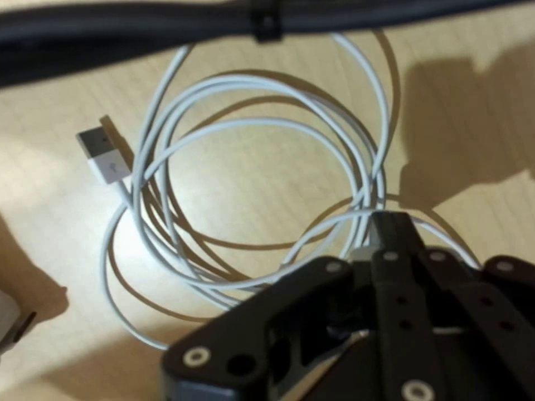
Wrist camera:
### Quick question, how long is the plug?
1.0 inches

